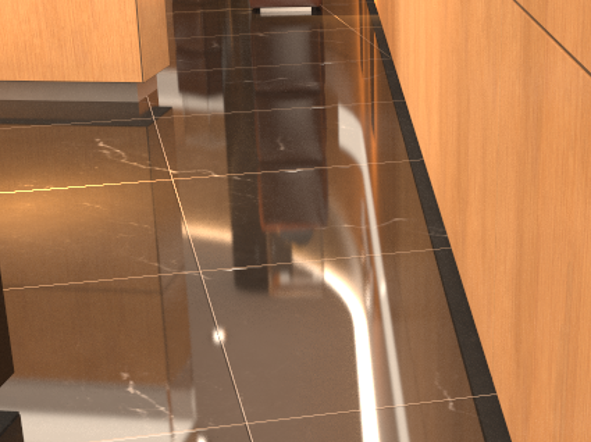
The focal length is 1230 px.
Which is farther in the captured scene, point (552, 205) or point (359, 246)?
point (359, 246)

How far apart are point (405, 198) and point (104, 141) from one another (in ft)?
4.89

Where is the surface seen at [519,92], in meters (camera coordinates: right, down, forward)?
(0.40, -0.23, 2.21)

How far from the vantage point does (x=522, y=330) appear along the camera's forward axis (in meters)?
2.23

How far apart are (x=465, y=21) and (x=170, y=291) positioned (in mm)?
1139

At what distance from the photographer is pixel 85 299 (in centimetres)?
348

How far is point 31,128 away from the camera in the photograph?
5.42 meters

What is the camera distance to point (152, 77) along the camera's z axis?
19.3ft

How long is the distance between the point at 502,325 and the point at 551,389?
21.2 inches

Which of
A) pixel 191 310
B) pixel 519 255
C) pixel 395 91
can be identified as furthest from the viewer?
pixel 395 91

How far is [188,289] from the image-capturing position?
139 inches

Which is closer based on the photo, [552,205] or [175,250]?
[552,205]

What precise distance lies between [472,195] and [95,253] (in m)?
1.38

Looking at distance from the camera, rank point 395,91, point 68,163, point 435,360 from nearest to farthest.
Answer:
point 435,360 < point 68,163 < point 395,91

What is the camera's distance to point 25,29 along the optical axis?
5.80 m

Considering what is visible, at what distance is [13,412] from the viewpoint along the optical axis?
9.27ft

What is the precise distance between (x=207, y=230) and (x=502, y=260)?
1.71 metres

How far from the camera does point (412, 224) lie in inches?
158

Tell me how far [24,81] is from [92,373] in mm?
3143

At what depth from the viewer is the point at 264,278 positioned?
11.8ft

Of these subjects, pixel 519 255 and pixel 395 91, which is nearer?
pixel 519 255

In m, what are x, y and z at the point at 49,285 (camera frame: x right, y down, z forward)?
(-0.71, 0.19, 3.59)

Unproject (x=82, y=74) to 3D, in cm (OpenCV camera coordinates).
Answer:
(-98, -67, 581)
